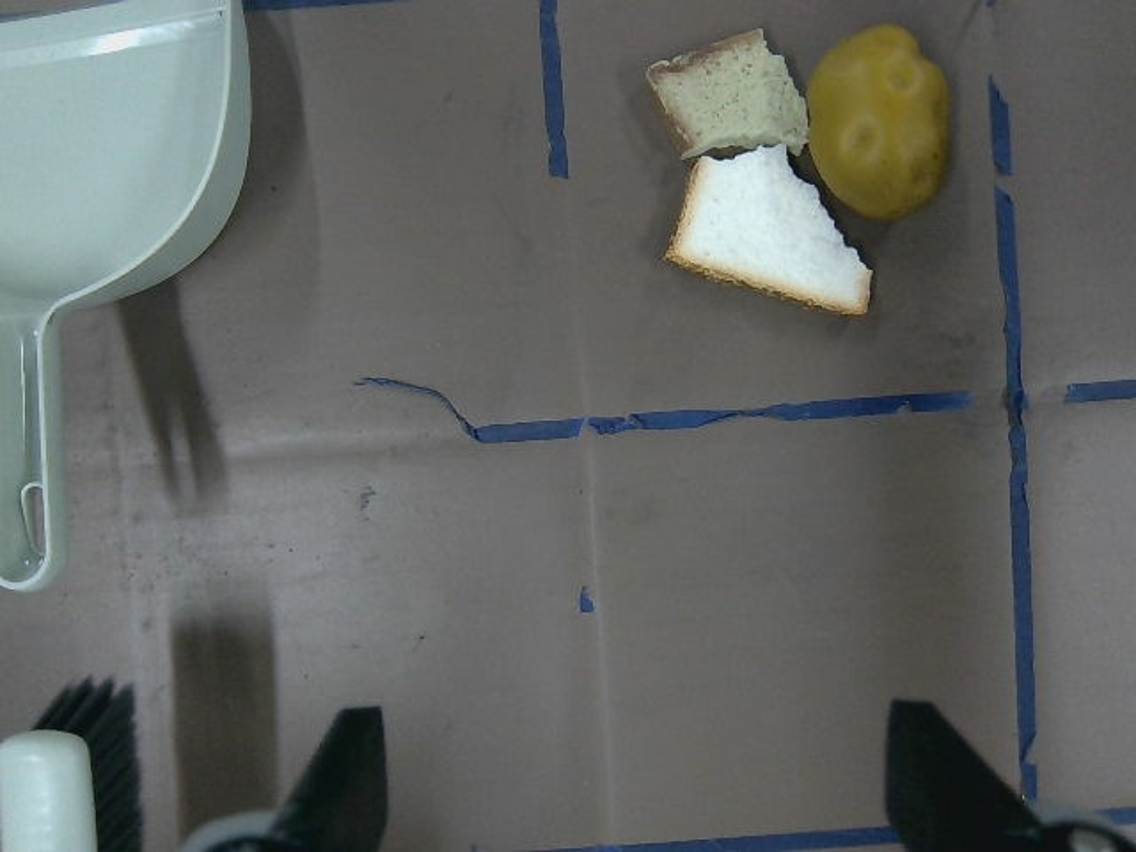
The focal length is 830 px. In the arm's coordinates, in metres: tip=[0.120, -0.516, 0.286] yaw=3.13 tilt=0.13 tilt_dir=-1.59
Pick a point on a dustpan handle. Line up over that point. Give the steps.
Dustpan handle: pixel (29, 341)
Going straight down, the gripper lands at: (596, 541)
Offset right in the image ≈ -0.262 m
Offset up in the image ≈ 0.106 m
Image right, in the arm's axes = (cos(yaw), sin(yaw)) = (cos(3.13), sin(3.13)) = (-1.000, 0.012)
Image up, in the arm's axes = (-sin(yaw), cos(yaw)) = (-0.012, -1.000)
Move = offset right · image right + offset up · image up = -0.262 · (-1.000, 0.012) + 0.106 · (-0.012, -1.000) = (0.261, -0.109) m
New position = tip + move = (0.120, -0.516) + (0.261, -0.109) = (0.381, -0.625) m
Length of the move = √(0.261² + (-0.109)²) = 0.283 m
Lined up before moving (within 0.02 m)? 0.283 ≥ 0.02, so no
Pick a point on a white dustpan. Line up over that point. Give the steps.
White dustpan: pixel (125, 96)
Going straight down, the gripper lands at: (596, 541)
Offset right in the image ≈ -0.246 m
Offset up in the image ≈ 0.242 m
Image right, in the arm's axes = (cos(yaw), sin(yaw)) = (cos(3.13), sin(3.13)) = (-1.000, 0.012)
Image up, in the arm's axes = (-sin(yaw), cos(yaw)) = (-0.012, -1.000)
Move = offset right · image right + offset up · image up = -0.246 · (-1.000, 0.012) + 0.242 · (-0.012, -1.000) = (0.243, -0.245) m
New position = tip + move = (0.120, -0.516) + (0.243, -0.245) = (0.363, -0.761) m
Length of the move = √(0.243² + (-0.245)²) = 0.345 m
Lined up before moving (within 0.02 m)? 0.345 ≥ 0.02, so no
